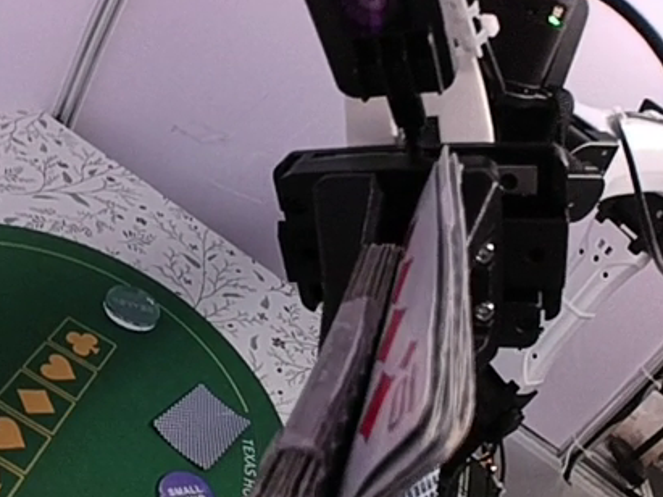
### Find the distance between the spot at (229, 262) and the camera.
~74.1 cm.

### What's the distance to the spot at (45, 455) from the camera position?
~34.6 cm.

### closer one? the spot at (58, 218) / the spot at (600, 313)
The spot at (58, 218).

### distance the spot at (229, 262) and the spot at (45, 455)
~42.3 cm.

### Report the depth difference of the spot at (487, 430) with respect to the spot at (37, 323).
~10.3 cm.

